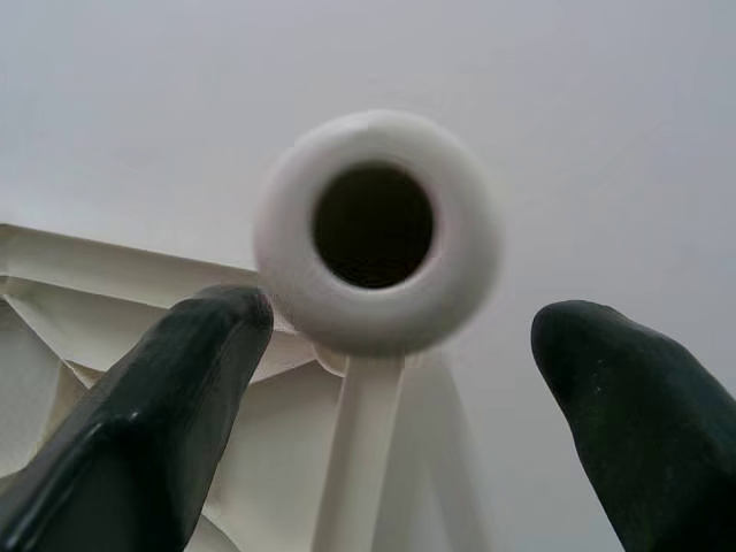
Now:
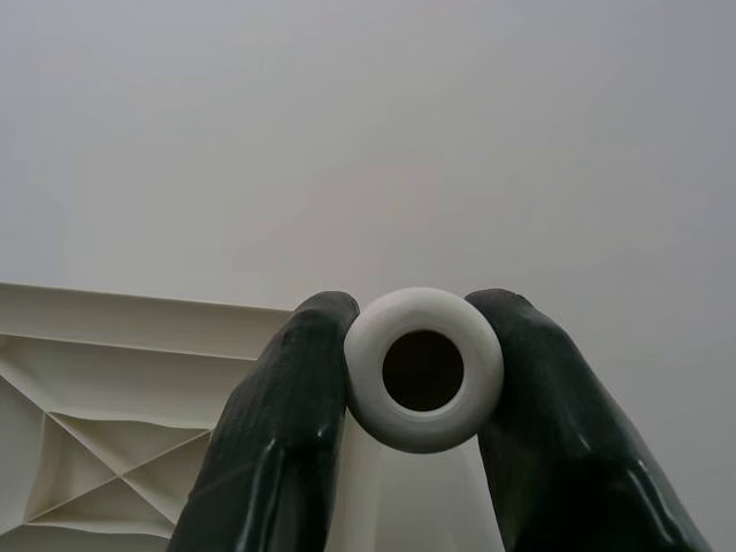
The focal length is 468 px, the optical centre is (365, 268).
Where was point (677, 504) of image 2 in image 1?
on the gripper
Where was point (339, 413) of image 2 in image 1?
on the gripper
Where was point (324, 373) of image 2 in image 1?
on the gripper
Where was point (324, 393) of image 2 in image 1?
on the gripper
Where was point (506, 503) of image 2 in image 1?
on the gripper
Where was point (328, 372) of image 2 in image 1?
on the gripper
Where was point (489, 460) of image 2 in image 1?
on the gripper
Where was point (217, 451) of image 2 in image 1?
on the gripper
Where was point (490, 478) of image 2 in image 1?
on the gripper
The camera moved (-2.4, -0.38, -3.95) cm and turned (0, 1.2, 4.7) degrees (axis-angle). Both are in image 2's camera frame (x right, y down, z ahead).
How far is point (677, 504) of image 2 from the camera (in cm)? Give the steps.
Same point in image 1: it moves with the camera, so can't triangulate
Depth by eye ≈ 6.0 cm
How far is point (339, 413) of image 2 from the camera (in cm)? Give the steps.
Same point in image 1: it moves with the camera, so can't triangulate
Depth by eye ≈ 6.3 cm
